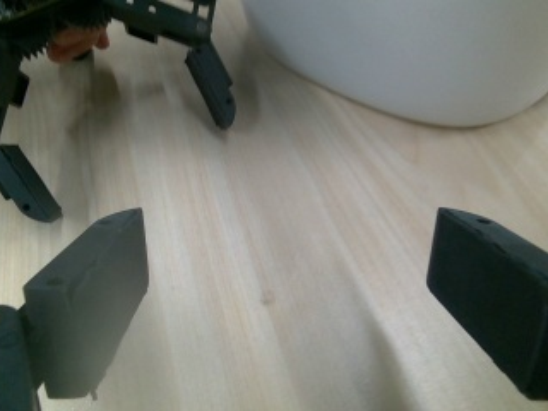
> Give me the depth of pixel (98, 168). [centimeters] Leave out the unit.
19.2
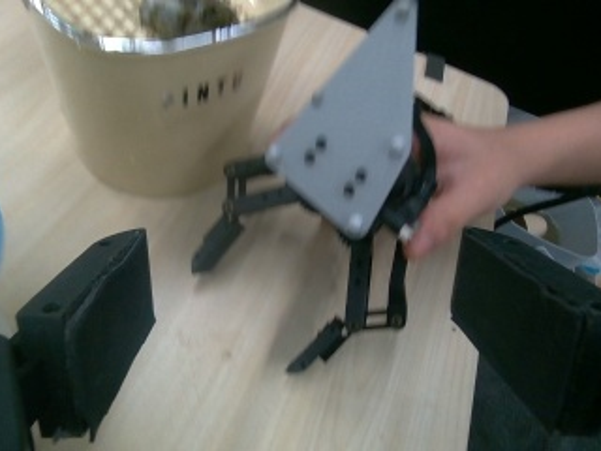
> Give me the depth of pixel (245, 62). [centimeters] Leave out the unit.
22.1
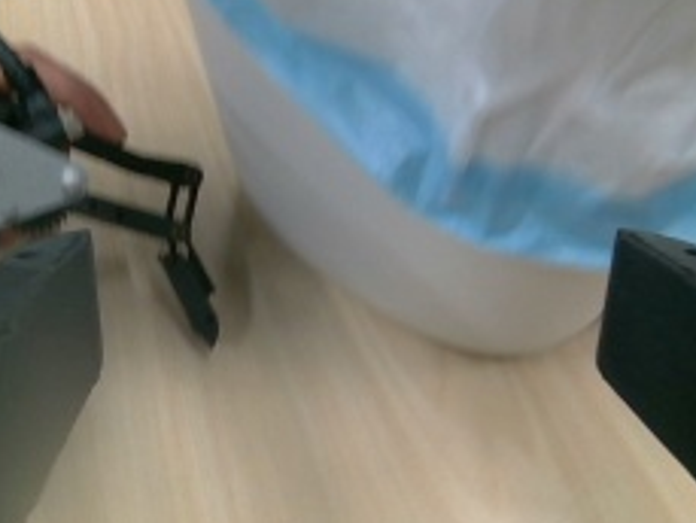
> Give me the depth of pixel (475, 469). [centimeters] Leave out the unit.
24.4
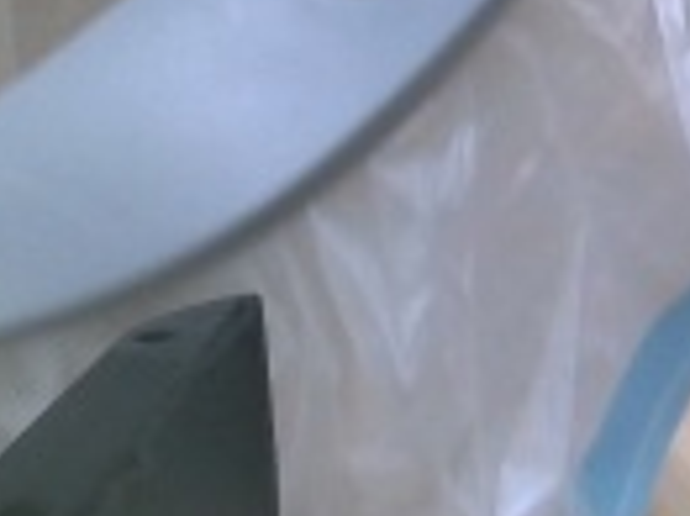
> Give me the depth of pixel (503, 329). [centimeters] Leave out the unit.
16.7
